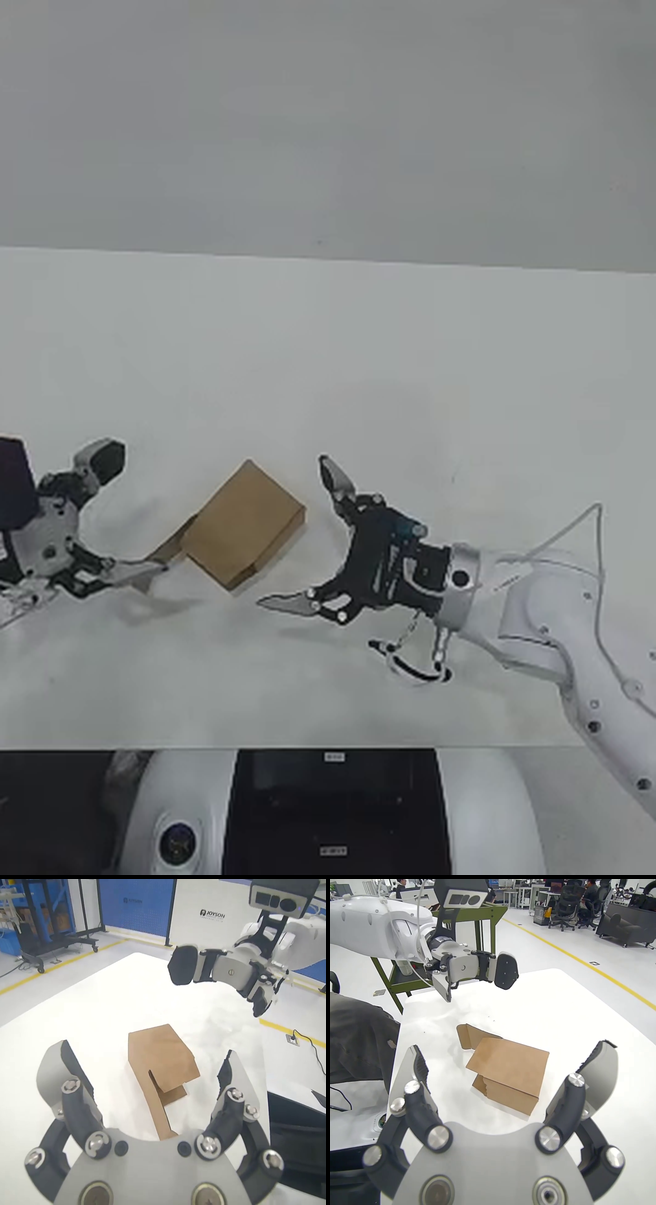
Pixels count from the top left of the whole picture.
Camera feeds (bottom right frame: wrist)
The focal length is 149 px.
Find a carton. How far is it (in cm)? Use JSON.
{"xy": [511, 1064], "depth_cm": 22.9}
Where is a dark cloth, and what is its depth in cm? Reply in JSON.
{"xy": [345, 1039], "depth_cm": 42.7}
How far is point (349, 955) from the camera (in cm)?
255.4
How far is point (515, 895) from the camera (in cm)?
440.2
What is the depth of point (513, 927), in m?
3.589
